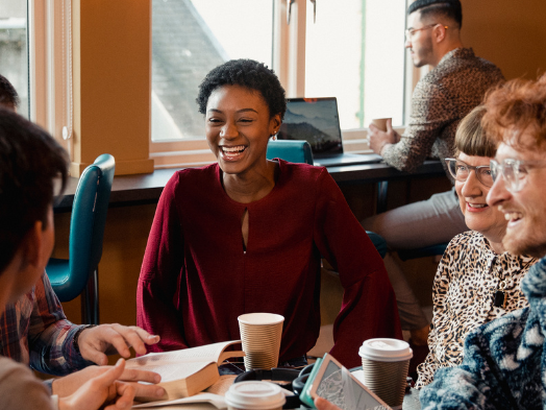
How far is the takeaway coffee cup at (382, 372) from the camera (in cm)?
134.7
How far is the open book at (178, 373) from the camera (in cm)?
136.5
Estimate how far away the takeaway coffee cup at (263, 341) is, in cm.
143.2
